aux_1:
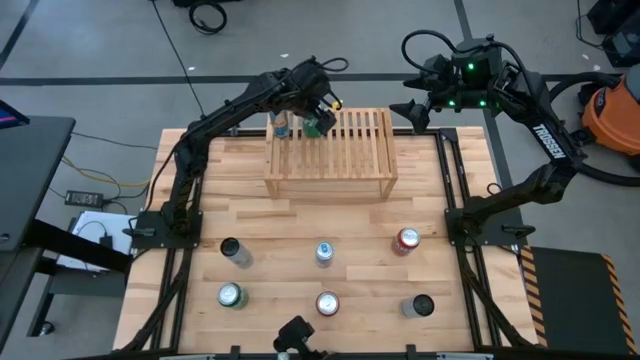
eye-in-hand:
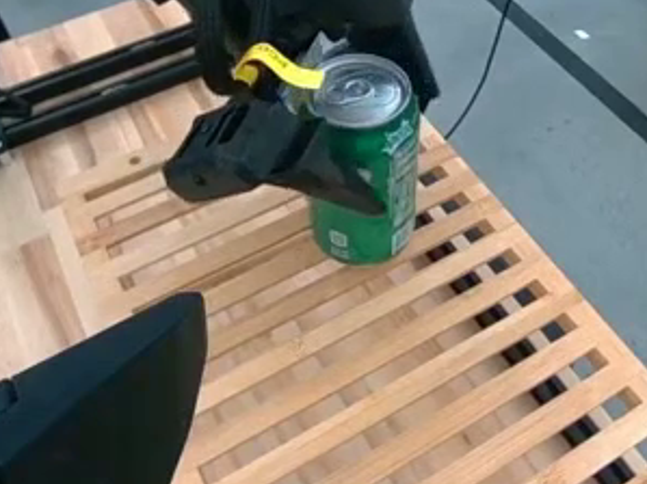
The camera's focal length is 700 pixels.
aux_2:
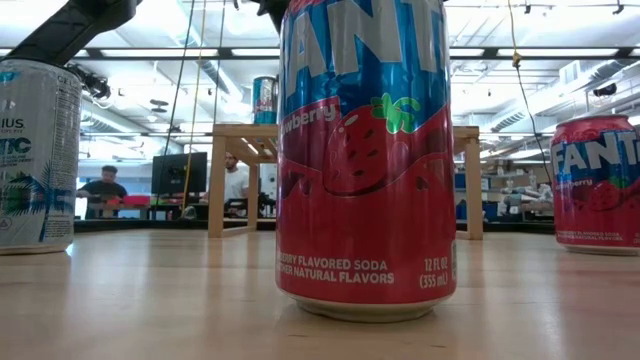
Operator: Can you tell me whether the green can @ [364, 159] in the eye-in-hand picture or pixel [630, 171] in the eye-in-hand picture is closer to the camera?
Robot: The green can @ [364, 159] in the eye-in-hand picture.
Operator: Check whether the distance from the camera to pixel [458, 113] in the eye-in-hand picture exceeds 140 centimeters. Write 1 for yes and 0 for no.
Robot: 1
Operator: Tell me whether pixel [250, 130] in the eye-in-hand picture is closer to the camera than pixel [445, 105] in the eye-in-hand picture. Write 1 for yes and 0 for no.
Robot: 1
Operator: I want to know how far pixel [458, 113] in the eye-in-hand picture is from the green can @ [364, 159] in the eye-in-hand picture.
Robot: Approx. 160 centimeters.
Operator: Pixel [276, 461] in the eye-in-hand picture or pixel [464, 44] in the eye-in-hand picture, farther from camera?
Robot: Pixel [464, 44] in the eye-in-hand picture.
